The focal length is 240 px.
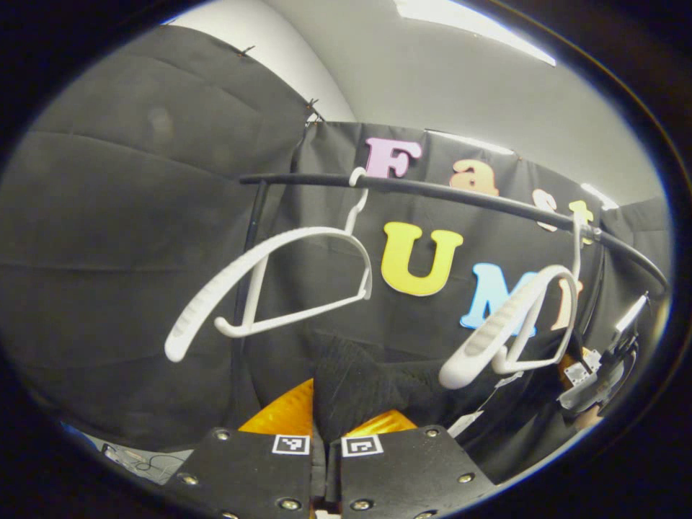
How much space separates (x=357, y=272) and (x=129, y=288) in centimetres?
82.5

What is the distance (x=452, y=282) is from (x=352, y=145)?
928 millimetres

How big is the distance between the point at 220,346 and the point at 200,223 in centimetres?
56.3

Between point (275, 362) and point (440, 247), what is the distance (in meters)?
0.916

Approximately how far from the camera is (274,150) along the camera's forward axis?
3.102ft

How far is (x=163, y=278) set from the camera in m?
0.540

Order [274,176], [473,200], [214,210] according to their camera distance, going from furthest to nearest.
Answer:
[214,210] → [274,176] → [473,200]

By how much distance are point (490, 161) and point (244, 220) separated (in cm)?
125.6

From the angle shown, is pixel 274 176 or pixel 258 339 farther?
pixel 258 339

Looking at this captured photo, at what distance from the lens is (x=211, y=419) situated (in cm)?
69.1

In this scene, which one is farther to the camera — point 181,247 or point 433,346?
point 433,346

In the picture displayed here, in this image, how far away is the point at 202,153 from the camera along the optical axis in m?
0.594

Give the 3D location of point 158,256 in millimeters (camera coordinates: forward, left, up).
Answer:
(514, 551, 14)

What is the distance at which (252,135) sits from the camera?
31.38 inches

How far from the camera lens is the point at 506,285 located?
0.807m

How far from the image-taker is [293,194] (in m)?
1.044

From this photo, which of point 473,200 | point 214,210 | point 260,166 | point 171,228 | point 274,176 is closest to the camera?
point 473,200

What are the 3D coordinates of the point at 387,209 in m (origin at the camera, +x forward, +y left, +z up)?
(1.005, -0.189, 0.255)

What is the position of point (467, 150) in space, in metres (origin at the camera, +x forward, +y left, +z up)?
(0.985, -0.668, 0.662)

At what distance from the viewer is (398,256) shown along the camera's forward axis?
3.043ft

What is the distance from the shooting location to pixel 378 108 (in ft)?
7.702

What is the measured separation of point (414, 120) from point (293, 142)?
218.7 cm

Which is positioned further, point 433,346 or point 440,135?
point 440,135
